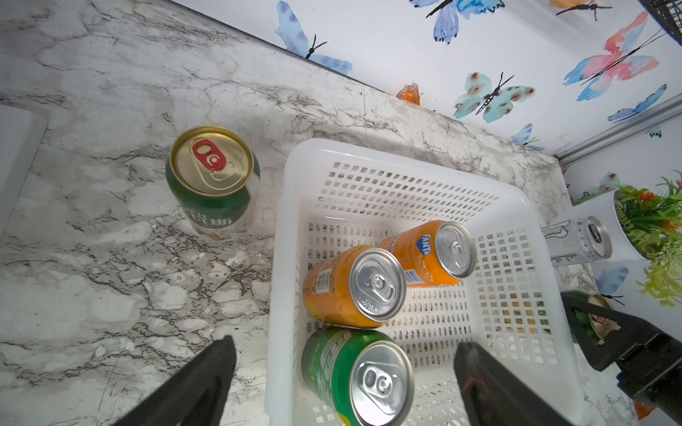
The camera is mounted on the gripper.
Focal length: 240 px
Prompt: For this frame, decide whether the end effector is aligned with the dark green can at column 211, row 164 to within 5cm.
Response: no

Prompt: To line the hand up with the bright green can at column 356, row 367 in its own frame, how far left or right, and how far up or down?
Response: Right 0.008m and down 0.075m.

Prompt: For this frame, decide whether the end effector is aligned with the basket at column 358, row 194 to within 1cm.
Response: no

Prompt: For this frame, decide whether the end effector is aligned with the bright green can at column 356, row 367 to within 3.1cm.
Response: no

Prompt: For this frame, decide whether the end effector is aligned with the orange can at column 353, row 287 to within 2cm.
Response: no

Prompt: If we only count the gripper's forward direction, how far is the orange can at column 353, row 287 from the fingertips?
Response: 0.077m.

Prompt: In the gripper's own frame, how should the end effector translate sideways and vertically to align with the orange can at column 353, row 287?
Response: Right 0.007m and down 0.039m.

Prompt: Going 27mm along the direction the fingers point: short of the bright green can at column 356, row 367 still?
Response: yes

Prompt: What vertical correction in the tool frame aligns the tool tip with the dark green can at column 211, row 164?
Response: Up 0.042m.

